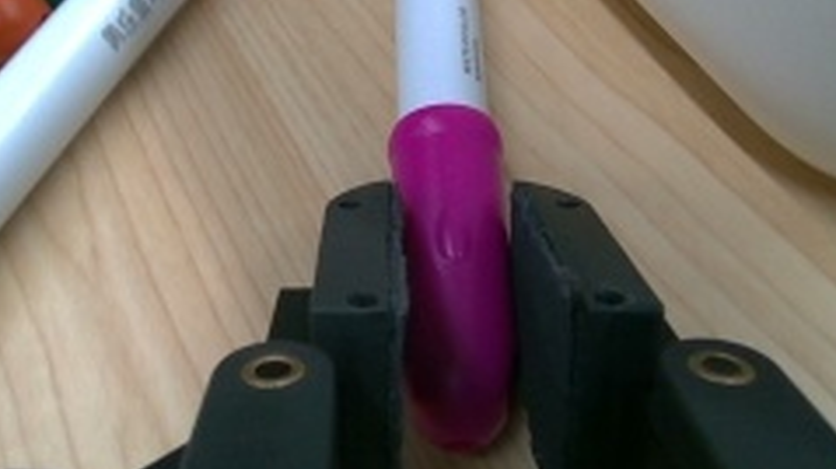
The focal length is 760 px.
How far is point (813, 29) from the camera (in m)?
0.102
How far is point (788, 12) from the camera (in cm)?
10.4
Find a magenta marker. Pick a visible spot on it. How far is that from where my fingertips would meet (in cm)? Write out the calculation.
Where the fingertips would meet: at (450, 237), depth ≈ 11.2 cm
Magenta marker: at (445, 134), depth ≈ 9.6 cm
Ahead = object depth - fingertip depth = 9.6 - 11.2 = -1.6 cm
Right of the fingertips ≈ -0.2 cm
Down from the fingertips ≈ -1.4 cm
Total distance = √(ahead² + right² + down²) = √((-1.6)² + (-0.2)² + (-1.4)²) = 2.1 cm
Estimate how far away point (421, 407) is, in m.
0.083
